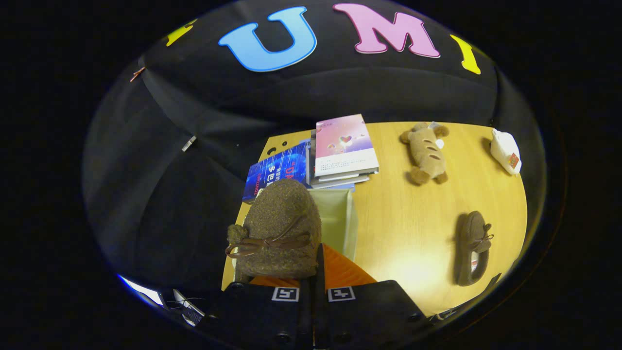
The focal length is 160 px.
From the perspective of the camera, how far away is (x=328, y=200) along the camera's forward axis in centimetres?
30.9

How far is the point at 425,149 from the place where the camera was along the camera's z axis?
357 millimetres

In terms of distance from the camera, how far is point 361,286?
66 mm

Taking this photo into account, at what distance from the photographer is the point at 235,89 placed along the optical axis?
0.488 meters

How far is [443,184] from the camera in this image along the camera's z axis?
0.344 metres

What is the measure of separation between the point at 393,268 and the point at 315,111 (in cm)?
66.9

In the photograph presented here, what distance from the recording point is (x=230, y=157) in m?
0.819

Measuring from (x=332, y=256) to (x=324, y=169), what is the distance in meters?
0.289

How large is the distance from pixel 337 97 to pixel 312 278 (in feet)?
2.044

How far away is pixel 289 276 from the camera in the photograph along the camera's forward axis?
8.7 cm

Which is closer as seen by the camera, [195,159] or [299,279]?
[299,279]

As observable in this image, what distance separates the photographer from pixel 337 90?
49.4 centimetres

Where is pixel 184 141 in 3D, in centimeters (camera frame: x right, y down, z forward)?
(-70.3, -24.7, 61.2)

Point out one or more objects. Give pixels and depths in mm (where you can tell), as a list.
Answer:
- wooden table [407, 229]: 334 mm
- brown plush toy [426, 153]: 351 mm
- pale green storage box [342, 218]
- blue book [277, 170]: 493 mm
- brown fuzzy shoe [279, 229]: 118 mm

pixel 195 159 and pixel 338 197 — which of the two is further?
pixel 195 159

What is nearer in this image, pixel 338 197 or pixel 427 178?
pixel 338 197

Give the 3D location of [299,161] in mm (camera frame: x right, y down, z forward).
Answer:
(-48, -68, 464)

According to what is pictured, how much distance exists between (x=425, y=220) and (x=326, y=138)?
380 millimetres
